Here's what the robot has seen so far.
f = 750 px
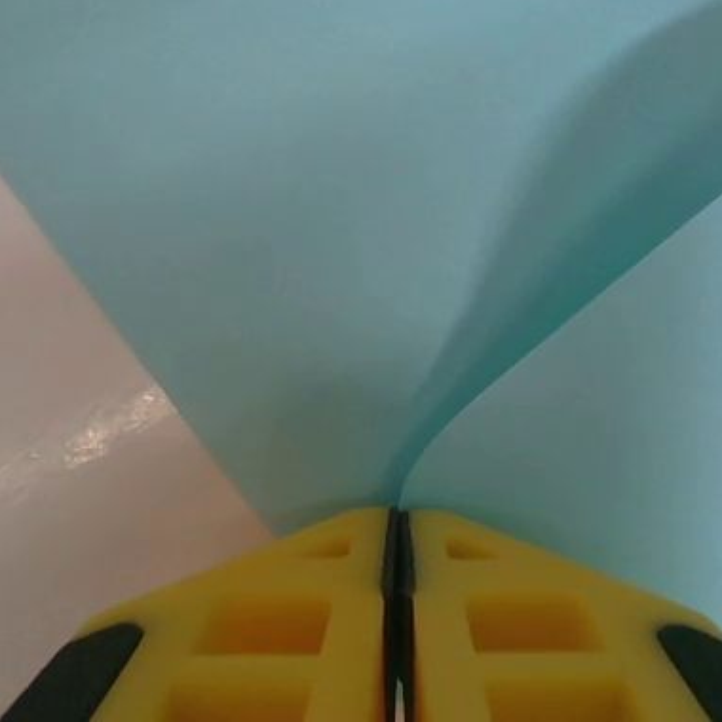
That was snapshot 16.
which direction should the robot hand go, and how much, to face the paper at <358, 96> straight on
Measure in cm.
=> left: 0.6 centimetres; up: 5.0 centimetres
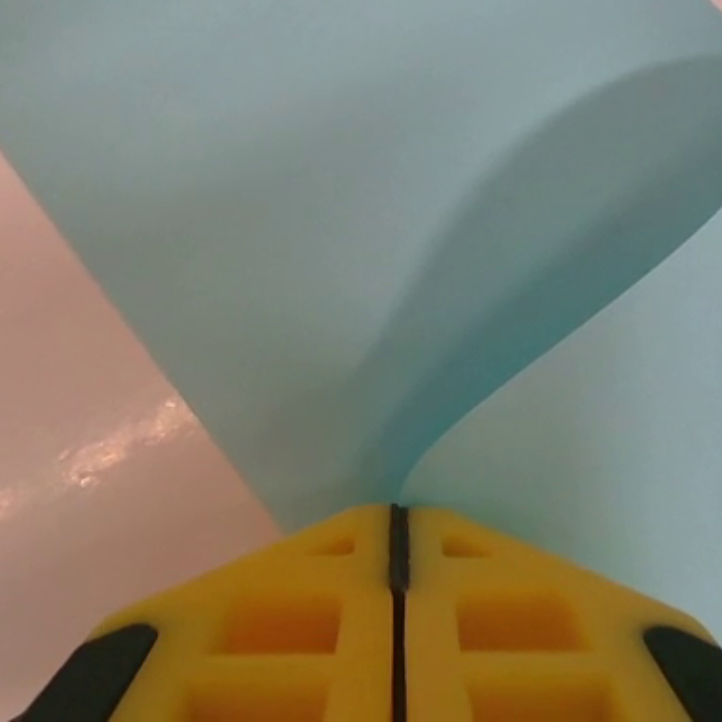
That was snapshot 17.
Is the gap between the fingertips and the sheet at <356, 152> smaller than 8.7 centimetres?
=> yes
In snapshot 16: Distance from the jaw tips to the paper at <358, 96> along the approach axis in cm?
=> 2.5 centimetres
